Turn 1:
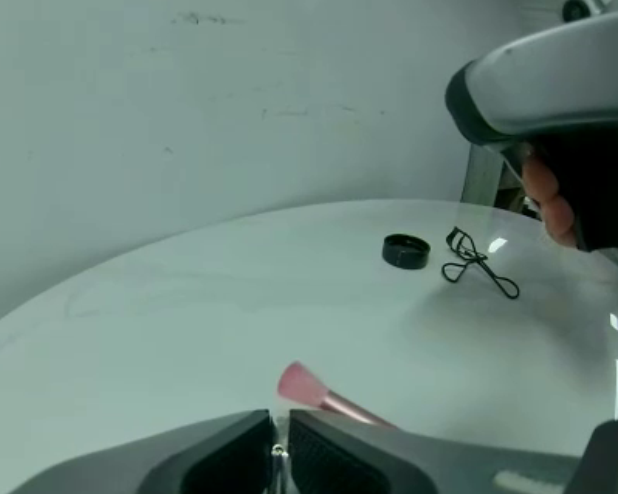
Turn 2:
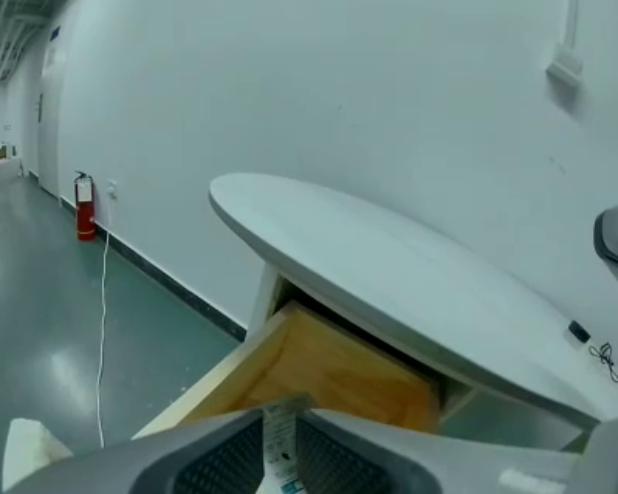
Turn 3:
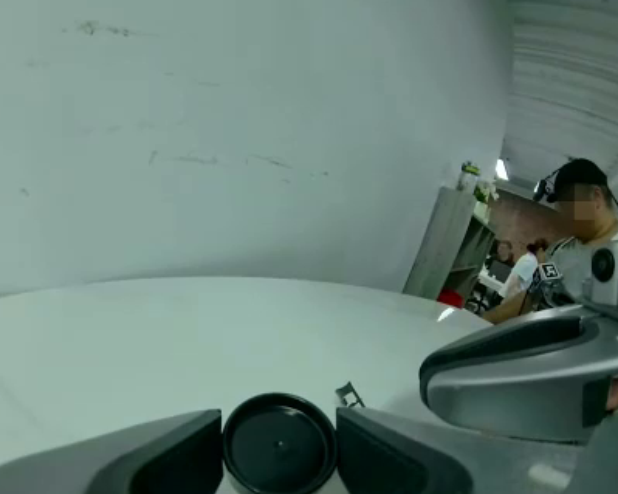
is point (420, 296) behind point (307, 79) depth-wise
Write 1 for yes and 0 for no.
1

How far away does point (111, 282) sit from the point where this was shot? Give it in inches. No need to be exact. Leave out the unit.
9

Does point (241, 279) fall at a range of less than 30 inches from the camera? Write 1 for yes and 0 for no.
1

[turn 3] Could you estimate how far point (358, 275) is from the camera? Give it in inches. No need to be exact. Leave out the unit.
25

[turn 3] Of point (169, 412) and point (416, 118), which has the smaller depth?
point (169, 412)

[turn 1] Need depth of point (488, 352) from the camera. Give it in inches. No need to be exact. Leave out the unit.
5

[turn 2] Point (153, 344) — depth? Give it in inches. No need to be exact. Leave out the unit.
30

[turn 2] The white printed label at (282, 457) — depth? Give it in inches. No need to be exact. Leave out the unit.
8

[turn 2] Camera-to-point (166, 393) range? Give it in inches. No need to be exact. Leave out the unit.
24

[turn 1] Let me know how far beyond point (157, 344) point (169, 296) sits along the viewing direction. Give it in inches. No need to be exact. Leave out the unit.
2

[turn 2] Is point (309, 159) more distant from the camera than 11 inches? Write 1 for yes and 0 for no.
1

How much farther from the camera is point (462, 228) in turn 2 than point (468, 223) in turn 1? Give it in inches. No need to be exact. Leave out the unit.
8

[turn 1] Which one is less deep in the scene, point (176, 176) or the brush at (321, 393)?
brush at (321, 393)

